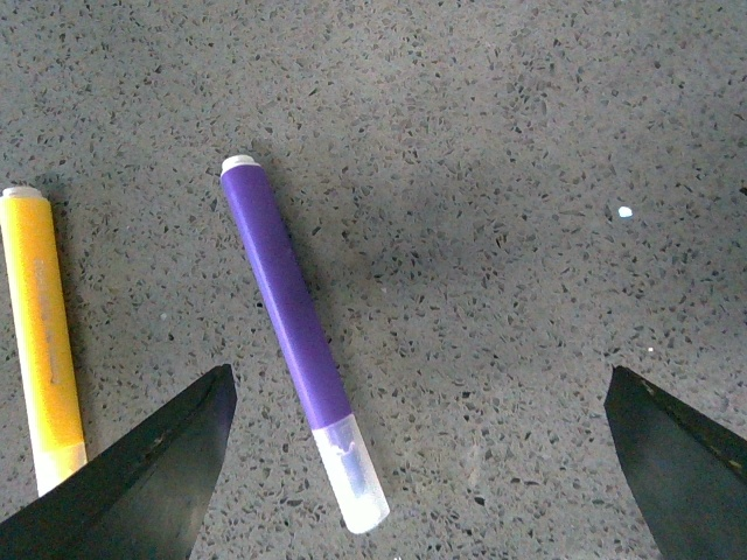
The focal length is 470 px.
How wide should I open the fingers to get around the dark purple pen near (x=288, y=303)?
1.5 cm
